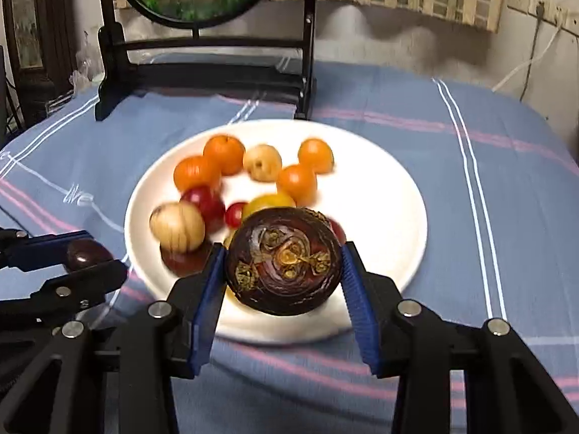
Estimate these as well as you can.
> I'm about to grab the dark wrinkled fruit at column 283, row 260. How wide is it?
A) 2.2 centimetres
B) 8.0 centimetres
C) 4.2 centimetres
C)
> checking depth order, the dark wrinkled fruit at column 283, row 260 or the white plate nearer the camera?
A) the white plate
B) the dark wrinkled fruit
B)
